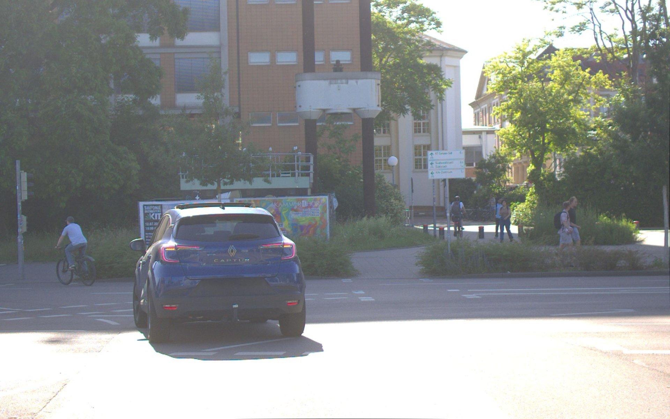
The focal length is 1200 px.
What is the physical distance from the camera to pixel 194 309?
12.9 m

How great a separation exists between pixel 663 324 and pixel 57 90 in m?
34.7

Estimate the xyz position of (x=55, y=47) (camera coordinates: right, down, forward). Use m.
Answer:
(-10.63, -6.00, 45.87)

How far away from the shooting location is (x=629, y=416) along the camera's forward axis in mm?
8293

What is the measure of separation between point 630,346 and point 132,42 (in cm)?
3633

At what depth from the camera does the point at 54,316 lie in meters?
19.2

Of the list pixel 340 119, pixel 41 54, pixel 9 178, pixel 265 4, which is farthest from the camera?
pixel 265 4

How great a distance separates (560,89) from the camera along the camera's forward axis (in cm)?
6755

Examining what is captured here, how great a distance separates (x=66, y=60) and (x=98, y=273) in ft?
83.5

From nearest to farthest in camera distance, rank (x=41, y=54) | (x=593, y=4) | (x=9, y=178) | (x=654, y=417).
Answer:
(x=654, y=417)
(x=9, y=178)
(x=41, y=54)
(x=593, y=4)

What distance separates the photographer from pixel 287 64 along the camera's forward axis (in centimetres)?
7134

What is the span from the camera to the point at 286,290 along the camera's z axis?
43.1 ft

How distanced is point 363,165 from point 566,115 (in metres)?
14.2

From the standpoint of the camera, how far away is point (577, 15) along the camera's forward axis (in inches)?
2522

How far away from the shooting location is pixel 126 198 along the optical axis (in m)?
50.7

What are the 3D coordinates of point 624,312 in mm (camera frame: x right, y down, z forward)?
(4193, 1530, 17179)

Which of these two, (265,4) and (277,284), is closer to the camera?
(277,284)

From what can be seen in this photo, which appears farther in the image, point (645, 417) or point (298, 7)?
point (298, 7)

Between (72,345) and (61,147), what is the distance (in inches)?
1272

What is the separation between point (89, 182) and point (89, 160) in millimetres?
1155

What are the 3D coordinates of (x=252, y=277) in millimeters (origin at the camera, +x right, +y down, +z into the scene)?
(-876, 782, 12982)

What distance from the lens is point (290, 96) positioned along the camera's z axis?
7133cm

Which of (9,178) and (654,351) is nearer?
(654,351)
